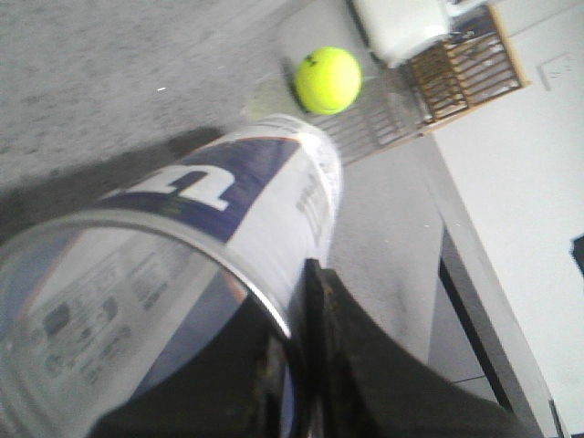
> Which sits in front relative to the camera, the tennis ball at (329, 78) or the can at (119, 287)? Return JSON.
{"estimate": "can"}
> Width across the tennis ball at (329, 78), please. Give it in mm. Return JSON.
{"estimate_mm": 67}
